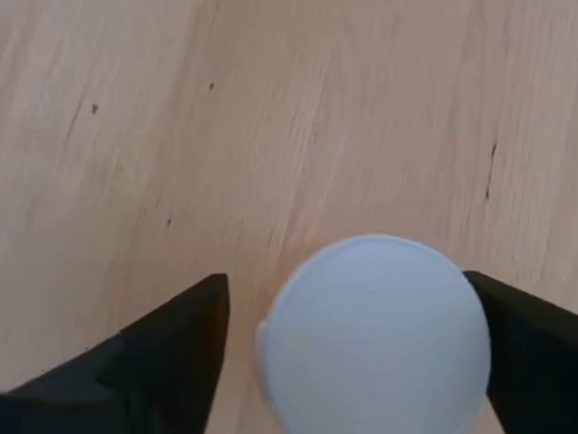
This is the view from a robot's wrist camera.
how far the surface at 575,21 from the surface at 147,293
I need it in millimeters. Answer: About 187 millimeters apart.
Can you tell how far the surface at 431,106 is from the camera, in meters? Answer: The surface at 431,106 sits about 0.159 meters away.
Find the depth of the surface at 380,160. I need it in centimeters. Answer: Looks like 15.5 centimeters.
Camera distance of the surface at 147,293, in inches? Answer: Looks like 5.7 inches.
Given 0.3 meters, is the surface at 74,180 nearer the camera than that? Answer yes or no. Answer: Yes.
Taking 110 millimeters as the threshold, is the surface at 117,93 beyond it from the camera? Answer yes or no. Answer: Yes.
